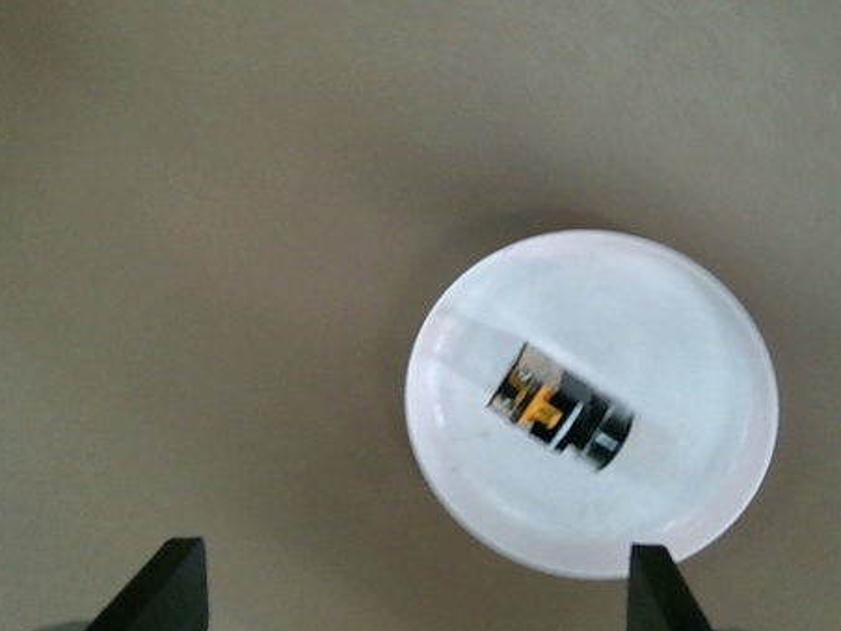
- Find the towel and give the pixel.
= No towel in view
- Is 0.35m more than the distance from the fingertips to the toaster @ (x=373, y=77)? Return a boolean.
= No toaster in view
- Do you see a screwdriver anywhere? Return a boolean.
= False
